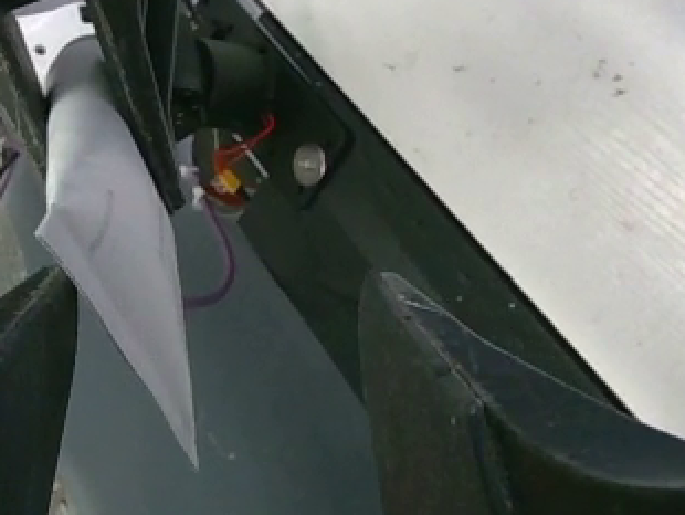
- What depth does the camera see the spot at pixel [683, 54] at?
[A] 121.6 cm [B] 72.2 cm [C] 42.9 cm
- C
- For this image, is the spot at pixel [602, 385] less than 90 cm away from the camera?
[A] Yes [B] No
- A
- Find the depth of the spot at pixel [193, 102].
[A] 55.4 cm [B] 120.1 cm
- A
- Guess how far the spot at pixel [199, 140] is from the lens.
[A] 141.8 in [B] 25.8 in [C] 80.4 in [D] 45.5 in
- B
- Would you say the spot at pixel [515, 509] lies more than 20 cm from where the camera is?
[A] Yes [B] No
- B
